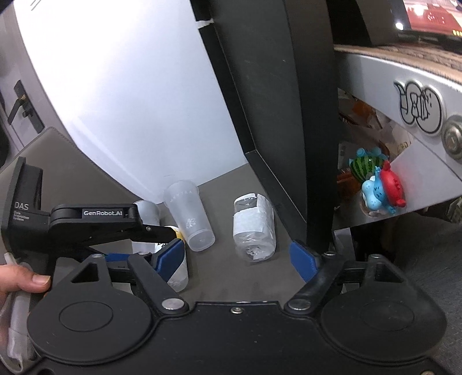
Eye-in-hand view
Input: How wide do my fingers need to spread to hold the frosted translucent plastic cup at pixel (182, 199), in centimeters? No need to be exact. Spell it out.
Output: six centimetres
